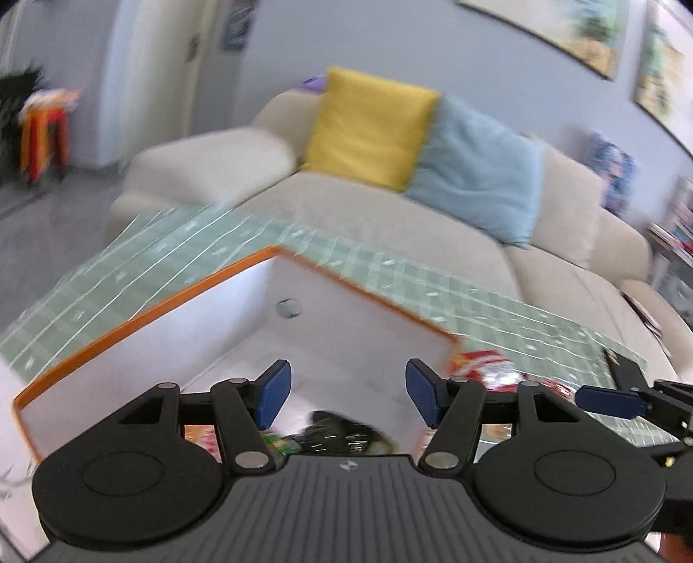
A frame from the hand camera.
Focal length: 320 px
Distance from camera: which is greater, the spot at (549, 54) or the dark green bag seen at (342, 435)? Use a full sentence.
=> Of the spot at (549, 54) and the dark green bag seen at (342, 435), the one farther from the camera is the spot at (549, 54).
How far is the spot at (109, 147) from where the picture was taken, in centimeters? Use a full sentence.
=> Looking through the camera, the spot at (109, 147) is about 156.6 centimeters away.
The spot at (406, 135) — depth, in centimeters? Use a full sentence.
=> Along the camera's viewing axis, the spot at (406, 135) is 98.4 centimeters out.
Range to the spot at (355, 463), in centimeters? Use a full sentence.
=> Relative to the camera, the spot at (355, 463) sits at a depth of 6.0 centimeters.
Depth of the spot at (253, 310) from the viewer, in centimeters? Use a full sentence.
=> The spot at (253, 310) is at a depth of 35.5 centimeters.
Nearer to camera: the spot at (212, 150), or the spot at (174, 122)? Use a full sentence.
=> Between the spot at (174, 122) and the spot at (212, 150), the nearer to the camera turns out to be the spot at (212, 150).
